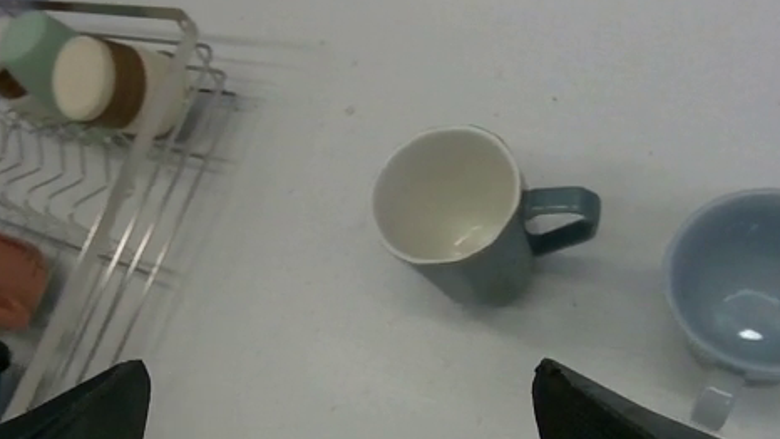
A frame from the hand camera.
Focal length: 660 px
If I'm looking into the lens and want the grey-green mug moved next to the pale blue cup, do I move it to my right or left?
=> left
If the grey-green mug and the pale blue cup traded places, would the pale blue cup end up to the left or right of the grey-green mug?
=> left
